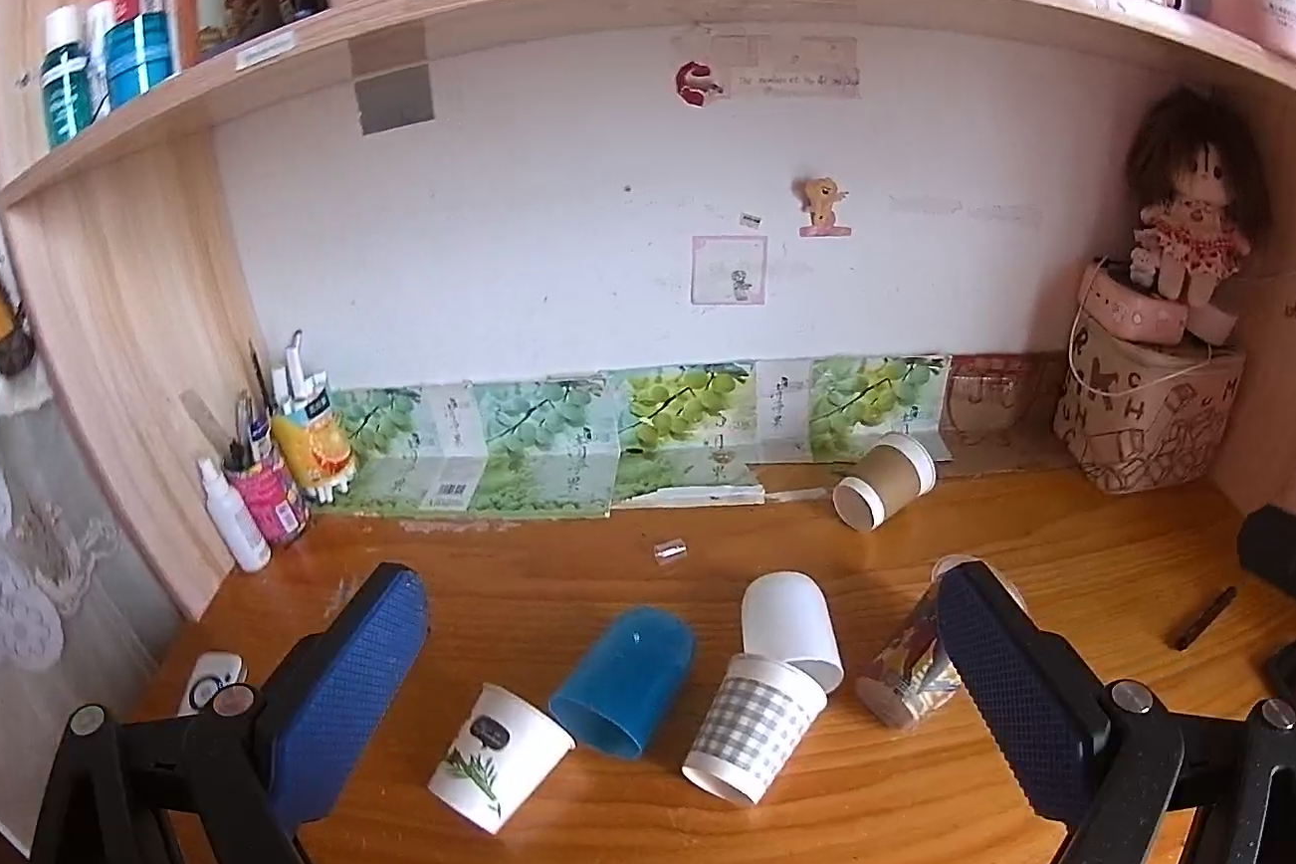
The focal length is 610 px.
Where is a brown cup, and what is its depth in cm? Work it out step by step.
Location: (884, 481)
Edge pixels: (838, 518), (926, 450)
Size in pixels = √((926 − 838)² + (518 − 450)²) = 111 px
Real size ≈ 10.3 cm
Depth = focal length × real size ÷ size in pixels = 610 × 10.3 ÷ 111 = 56.6 cm
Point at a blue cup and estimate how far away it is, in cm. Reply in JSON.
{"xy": [625, 683], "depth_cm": 35.7}
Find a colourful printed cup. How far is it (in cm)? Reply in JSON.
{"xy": [909, 668], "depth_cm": 34.2}
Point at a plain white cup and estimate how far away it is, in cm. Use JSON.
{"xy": [789, 623], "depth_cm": 39.0}
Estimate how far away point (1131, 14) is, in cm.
18.9
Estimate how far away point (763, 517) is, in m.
0.566
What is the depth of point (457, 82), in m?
0.481
